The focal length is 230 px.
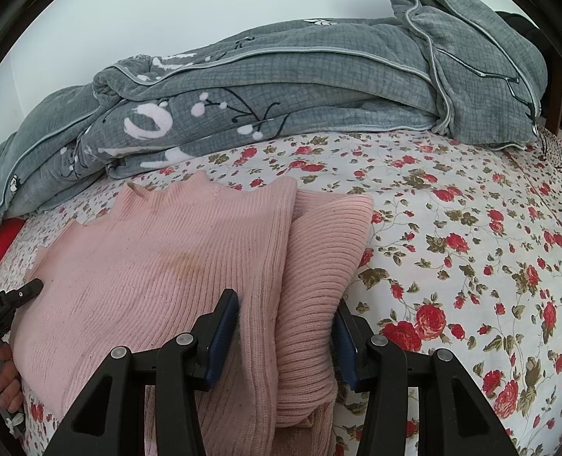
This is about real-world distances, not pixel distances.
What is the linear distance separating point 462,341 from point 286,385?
9.6 centimetres

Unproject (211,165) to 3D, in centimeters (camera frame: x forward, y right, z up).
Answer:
(30.3, -9.7, 8.8)

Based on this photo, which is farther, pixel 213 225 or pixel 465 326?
pixel 213 225

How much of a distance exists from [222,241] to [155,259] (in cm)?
5.6

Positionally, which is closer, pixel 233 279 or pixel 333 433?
pixel 333 433

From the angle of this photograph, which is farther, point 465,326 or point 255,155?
point 255,155

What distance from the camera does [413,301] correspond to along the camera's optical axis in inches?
4.37

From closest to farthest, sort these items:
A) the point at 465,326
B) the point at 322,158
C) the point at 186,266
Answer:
1. the point at 465,326
2. the point at 186,266
3. the point at 322,158

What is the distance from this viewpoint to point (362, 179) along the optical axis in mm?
219

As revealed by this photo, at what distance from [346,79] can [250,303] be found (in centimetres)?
29.6

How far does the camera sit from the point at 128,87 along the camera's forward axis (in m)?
0.296

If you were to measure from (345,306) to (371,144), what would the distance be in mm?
242

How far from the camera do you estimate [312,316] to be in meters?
0.094

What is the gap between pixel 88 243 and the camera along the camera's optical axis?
0.660ft

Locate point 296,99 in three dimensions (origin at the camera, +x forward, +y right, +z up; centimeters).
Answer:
(28.7, 2.2, 18.0)

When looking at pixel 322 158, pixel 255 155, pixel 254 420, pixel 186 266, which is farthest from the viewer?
pixel 255 155

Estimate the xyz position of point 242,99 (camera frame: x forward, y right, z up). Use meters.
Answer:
(0.284, -0.054, 0.180)

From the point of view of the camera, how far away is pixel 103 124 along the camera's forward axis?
293 mm

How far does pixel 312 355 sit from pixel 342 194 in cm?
14.3

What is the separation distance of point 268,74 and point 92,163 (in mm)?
376

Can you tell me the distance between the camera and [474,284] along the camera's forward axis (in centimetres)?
10.7

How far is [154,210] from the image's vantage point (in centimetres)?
21.7

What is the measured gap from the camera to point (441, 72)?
21.2cm
